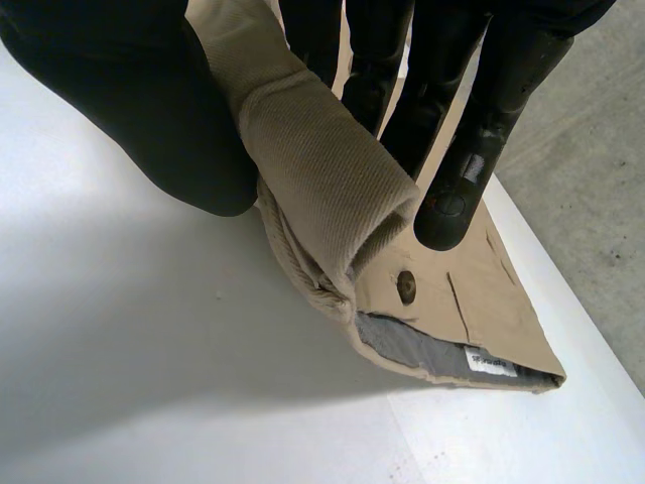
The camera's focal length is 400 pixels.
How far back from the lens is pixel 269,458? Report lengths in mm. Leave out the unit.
160

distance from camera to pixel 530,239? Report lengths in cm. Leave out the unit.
62.6

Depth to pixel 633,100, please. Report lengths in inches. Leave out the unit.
22.1

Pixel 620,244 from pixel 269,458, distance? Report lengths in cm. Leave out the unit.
62.6

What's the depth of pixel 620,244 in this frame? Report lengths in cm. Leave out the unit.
57.6

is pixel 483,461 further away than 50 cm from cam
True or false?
false

